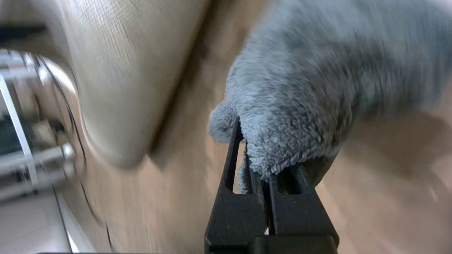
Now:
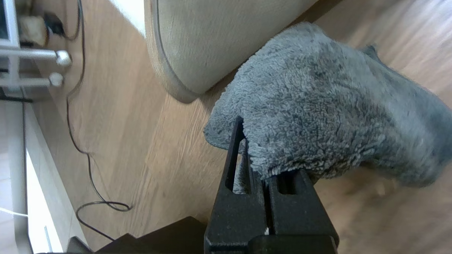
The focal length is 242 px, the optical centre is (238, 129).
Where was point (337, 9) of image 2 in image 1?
[196, 89]
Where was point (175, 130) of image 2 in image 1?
[150, 191]
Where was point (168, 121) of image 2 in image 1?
[144, 185]
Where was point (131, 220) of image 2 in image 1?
out of view
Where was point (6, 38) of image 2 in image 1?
[24, 150]
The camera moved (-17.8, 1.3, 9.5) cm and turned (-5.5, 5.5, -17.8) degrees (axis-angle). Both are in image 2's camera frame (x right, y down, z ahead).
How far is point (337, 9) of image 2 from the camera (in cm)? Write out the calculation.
Match in image 1: (196, 89)
Lens distortion: small
Without the rotation = (196, 89) rotated by (5.5, -5.5, 17.8) degrees = (189, 49)
Parallax in x = 189 − 337 = -148 px
Pixels from centre = 189 − 238 = -49 px
Depth = (focal length × move right − pixels from centre × move ahead) / parallax = (242 × (-17.8) − (-49) × 9.5) / (-148) = (-4307.6 − (-465.5)) / (-148) = -3842.1 / (-148) = 26.0 cm
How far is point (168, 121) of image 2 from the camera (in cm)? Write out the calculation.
Match in image 1: (144, 185)
Lens distortion: small
Without the rotation = (144, 185) rotated by (5.5, -5.5, 17.8) degrees = (108, 127)
Parallax in x = 108 − 168 = -60 px
Pixels from centre = 108 − 238 = -130 px
Depth = (focal length × move right − pixels from centre × move ahead) / parallax = (242 × (-17.8) − (-130) × 9.5) / (-60) = (-4307.6 − (-1235)) / (-60) = -3072.6 / (-60) = 51.2 cm
